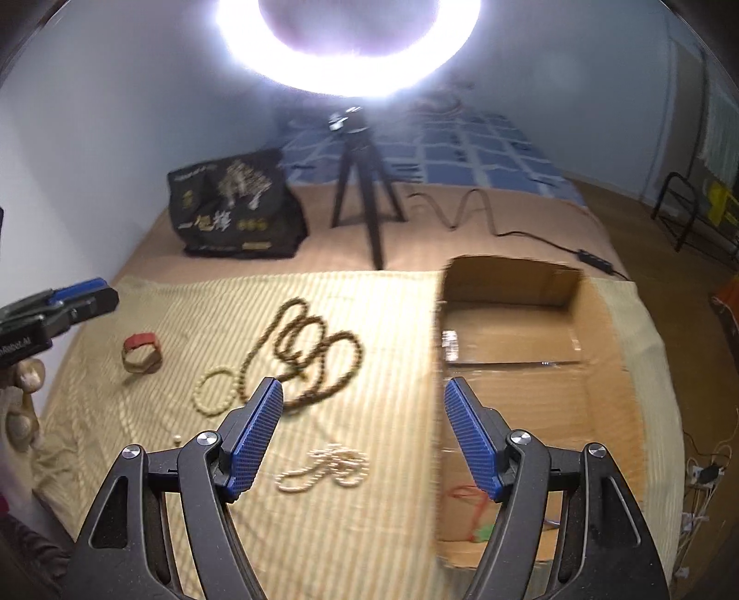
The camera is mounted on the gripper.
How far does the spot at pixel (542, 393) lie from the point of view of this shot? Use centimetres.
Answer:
22.1 centimetres
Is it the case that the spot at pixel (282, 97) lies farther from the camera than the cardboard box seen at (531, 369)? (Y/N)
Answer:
Y
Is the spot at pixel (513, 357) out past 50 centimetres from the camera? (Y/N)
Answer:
N
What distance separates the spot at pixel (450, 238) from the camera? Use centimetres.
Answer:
39.0 centimetres
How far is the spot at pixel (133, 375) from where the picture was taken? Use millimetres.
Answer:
277 millimetres
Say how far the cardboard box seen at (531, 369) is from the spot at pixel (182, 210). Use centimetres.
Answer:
53.1 centimetres
